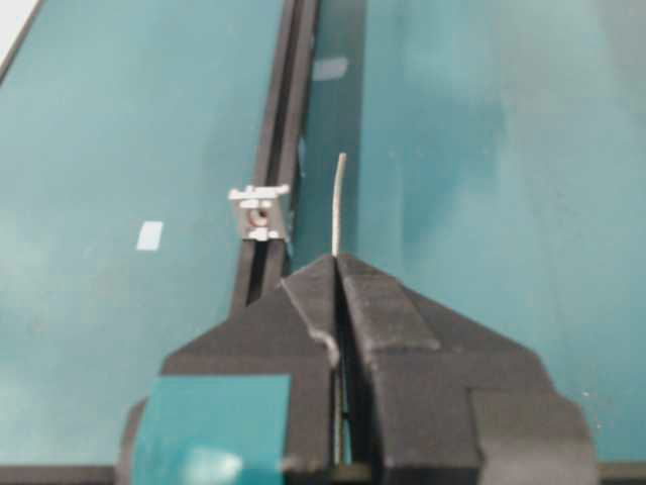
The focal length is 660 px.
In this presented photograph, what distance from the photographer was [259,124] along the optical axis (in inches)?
14.81

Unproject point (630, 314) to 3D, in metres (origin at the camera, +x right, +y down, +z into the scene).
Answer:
(0.135, 0.027, 0.284)

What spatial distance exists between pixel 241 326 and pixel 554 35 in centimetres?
37.3

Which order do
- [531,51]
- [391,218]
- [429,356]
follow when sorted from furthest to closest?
[531,51] > [391,218] > [429,356]

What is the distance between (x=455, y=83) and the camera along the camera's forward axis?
38.4 centimetres

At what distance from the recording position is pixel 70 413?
0.277 meters

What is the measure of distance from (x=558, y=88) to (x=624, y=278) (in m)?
0.131

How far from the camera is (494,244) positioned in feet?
1.024

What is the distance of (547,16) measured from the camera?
414 millimetres

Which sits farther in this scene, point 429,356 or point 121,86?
point 121,86

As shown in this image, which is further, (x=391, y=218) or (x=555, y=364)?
(x=391, y=218)

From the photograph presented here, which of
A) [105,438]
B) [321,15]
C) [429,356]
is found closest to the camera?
[429,356]

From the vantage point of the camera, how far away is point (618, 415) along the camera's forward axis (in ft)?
0.844

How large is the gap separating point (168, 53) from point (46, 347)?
8.48 inches

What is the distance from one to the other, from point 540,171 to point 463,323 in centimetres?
26.3

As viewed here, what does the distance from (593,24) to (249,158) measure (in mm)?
230

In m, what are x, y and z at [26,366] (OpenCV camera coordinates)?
(-0.131, 0.051, 0.294)

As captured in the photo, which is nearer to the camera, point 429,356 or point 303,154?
point 429,356

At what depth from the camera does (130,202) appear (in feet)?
1.144

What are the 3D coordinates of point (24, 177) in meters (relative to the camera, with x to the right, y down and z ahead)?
(-0.165, -0.042, 0.367)

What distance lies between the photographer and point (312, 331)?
0.093 meters

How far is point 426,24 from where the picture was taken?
0.420 metres

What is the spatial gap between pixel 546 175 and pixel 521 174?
0.012 metres
